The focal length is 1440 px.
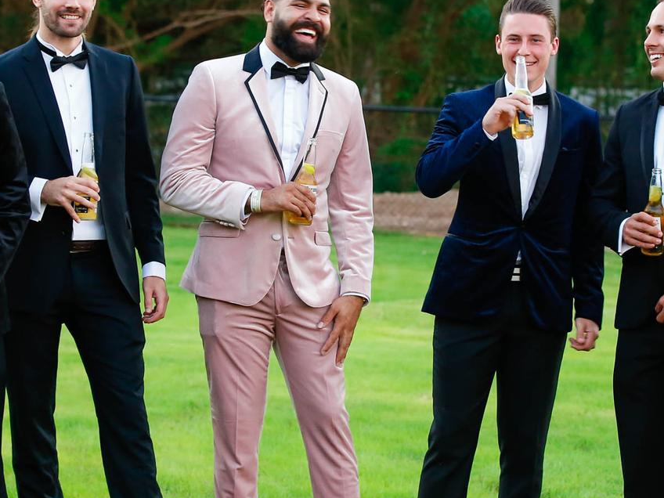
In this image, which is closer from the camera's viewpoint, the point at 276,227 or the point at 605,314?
the point at 276,227

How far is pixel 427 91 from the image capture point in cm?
2643

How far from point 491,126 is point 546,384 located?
98cm

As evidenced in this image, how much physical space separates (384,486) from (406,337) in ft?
15.7

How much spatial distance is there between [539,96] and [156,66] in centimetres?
2085

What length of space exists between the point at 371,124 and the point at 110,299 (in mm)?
17414

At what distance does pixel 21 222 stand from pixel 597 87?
23.4 meters

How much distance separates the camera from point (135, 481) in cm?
501

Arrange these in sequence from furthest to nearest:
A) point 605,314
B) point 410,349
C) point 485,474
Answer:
point 605,314 → point 410,349 → point 485,474

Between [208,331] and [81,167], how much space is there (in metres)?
0.72

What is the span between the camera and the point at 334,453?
4956 millimetres

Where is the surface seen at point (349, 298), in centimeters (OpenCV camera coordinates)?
(6, 17, 503)

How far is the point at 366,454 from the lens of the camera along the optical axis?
751 cm

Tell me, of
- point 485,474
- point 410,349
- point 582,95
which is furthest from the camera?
point 582,95

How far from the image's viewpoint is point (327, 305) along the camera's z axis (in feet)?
16.5

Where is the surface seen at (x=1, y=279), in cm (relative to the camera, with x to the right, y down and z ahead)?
(-107, 10, 466)

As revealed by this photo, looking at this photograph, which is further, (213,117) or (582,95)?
(582,95)

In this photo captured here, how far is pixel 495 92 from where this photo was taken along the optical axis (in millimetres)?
5311

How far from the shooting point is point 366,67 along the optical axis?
26.8 m

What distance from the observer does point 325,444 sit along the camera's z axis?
496 cm

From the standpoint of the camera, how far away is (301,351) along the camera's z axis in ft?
16.4

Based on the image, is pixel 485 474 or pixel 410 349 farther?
pixel 410 349

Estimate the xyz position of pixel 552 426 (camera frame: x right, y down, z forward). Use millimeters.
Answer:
(1262, 1016, 8310)
